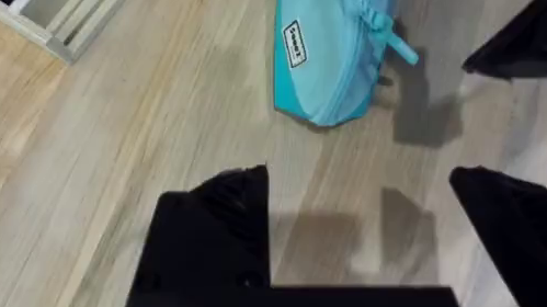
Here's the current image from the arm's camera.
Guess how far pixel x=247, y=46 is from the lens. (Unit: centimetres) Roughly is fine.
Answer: 34 centimetres
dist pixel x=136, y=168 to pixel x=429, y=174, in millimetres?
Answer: 236 millimetres
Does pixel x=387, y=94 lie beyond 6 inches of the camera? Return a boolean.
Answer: True
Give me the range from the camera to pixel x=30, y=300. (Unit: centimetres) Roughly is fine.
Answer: 30 centimetres
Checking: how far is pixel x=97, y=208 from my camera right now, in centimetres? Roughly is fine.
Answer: 32 centimetres
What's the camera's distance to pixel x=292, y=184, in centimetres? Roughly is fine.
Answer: 32 centimetres
